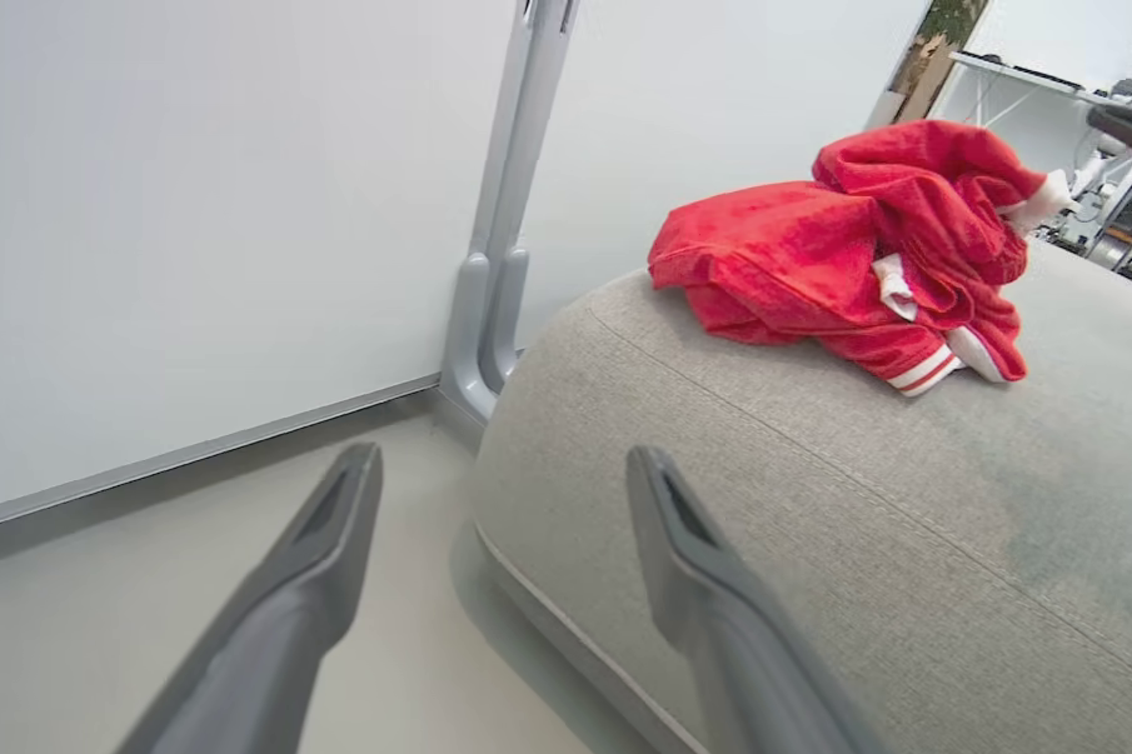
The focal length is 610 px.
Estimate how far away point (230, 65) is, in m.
0.42
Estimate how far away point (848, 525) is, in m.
0.32
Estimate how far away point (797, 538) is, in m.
0.33
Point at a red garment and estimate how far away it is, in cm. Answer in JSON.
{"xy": [782, 254], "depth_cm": 35.8}
